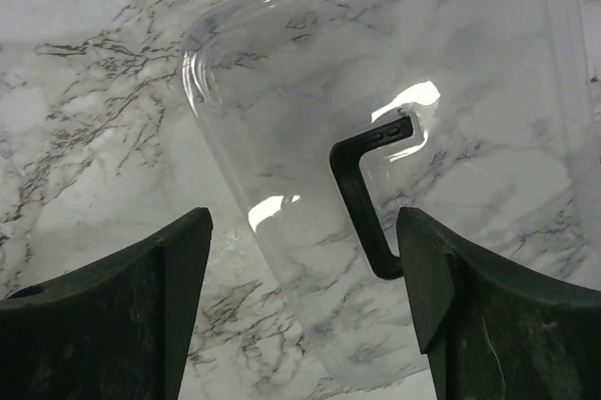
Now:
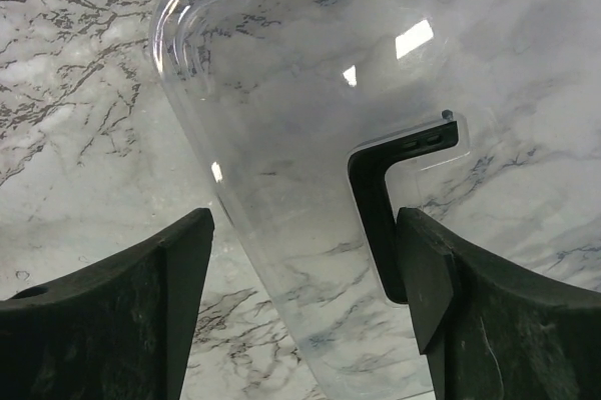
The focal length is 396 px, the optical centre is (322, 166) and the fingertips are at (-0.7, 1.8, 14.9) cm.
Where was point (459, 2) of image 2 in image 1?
[398, 32]
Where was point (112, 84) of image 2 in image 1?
[144, 110]
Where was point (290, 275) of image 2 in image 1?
[290, 266]
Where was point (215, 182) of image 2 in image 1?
[230, 182]
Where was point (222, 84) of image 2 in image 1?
[227, 105]
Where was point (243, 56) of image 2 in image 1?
[241, 83]
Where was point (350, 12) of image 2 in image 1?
[317, 45]
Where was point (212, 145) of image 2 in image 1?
[225, 151]
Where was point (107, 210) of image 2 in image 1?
[138, 213]
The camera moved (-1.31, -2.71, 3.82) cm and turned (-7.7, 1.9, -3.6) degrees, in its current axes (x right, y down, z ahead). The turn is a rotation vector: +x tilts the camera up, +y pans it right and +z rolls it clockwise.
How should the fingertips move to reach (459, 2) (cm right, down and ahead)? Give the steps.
In image 1: (398, 32)
Lens distortion: small
With the camera's turn undone = (398, 32) rotated by (7.7, -1.9, 3.6) degrees = (399, -24)
Parallax in x = 399 - 459 = -60 px
Pixels from centre = 399 - 322 = 77 px
Depth = (focal length * move right - pixels from centre * move ahead) / parallax = (396 * (-1.31) - 77 * 3.82) / (-60) = (-518.76 - 294.14) / (-60) = -812.9 / (-60) = 13.5 cm
Right of the camera = (x - centre x) * depth / focal length = (459 - 322) * 13.5 / 396 = 4.7 cm
Down from the camera = (y - centre y) * depth / focal length = (2 - 166) * 13.5 / 396 = -5.6 cm
From the fingertips = (right, down, depth) - fingertips = (4.7, -5.6, 13.5) - (-0.7, 1.8, 14.9) = (5.4, -7.4, -1.4) cm
Between the fingers? no
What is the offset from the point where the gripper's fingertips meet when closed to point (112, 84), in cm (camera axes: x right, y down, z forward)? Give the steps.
In image 1: (144, 110)
Lens distortion: small
With the camera's turn undone = (144, 110) rotated by (7.7, -1.9, 3.6) degrees = (128, 41)
Parallax in y = 41 - 84 = -43 px
Pixels from centre = 41 - 166 = -125 px
Depth = (focal length * move down - pixels from centre * move ahead) / parallax = (396 * (-2.71) - (-125) * 3.82) / (-43) = (-1073.16 - (-477.5)) / (-43) = -595.66 / (-43) = 13.9 cm
Right of the camera = (x - centre x) * depth / focal length = (112 - 322) * 13.9 / 396 = -7.4 cm
Down from the camera = (y - centre y) * depth / focal length = (84 - 166) * 13.9 / 396 = -2.9 cm
From the fingertips = (right, down, depth) - fingertips = (-7.4, -2.9, 13.9) - (-0.7, 1.8, 14.9) = (-6.7, -4.7, -1.0) cm
Between the fingers? no
